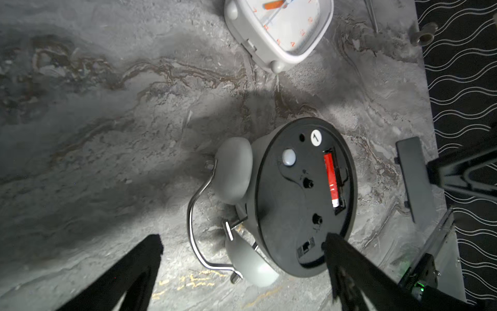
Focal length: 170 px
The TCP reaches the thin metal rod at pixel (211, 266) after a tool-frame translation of 1.1 inches left, 2.3 inches down and 1.0 inches forward.
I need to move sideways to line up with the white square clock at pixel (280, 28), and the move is 1.3 inches right.
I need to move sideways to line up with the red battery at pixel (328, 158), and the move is 2.9 inches right.
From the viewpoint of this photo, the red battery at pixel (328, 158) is 6.0 inches away.
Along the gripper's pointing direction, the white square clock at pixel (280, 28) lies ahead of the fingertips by 4.8 inches.
